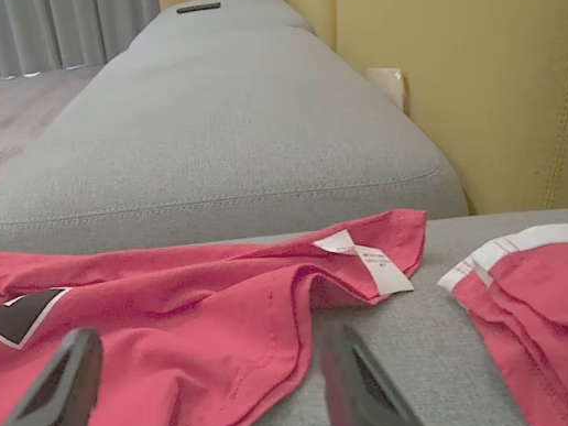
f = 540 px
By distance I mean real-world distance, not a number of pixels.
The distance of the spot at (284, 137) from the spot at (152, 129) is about 0.176 m.
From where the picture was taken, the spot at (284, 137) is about 0.650 m away.
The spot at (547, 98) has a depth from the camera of 0.532 m.
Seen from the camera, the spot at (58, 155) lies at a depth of 0.666 m.
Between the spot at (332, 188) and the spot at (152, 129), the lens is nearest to the spot at (332, 188).
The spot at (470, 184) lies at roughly 0.655 m from the camera.
